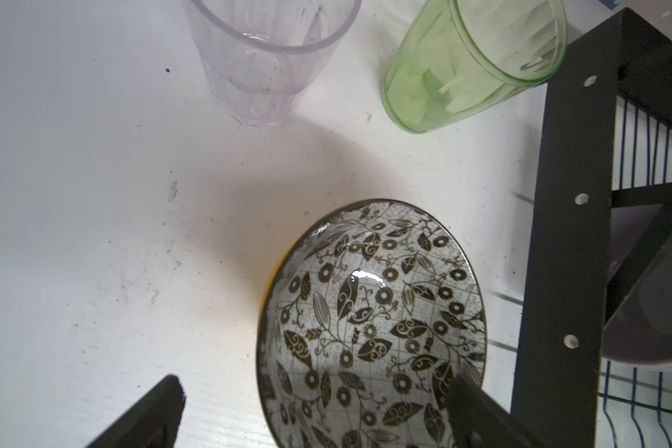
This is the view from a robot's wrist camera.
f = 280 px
Operator: If an object at the centre and the green tumbler were listed from left to right, would the green tumbler be listed after or before the centre object?
Robot: After
Operator: If the two vertical halves of the frame changed places, would the green tumbler be found to the left of the centre line?
Robot: Yes
